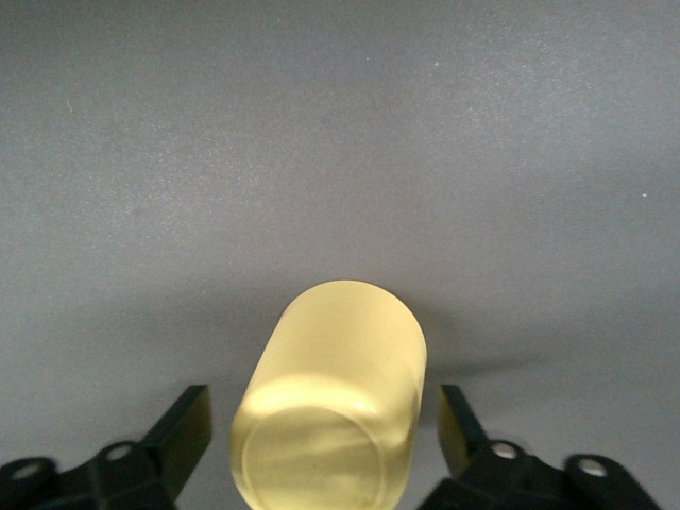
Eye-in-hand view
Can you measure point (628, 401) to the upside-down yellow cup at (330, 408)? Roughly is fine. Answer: 16 cm
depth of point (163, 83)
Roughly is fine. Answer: 19 cm
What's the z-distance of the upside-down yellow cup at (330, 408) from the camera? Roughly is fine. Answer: 12 cm
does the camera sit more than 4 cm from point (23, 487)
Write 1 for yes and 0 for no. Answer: 1
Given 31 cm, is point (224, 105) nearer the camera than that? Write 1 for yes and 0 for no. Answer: 1
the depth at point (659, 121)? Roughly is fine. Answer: 18 cm
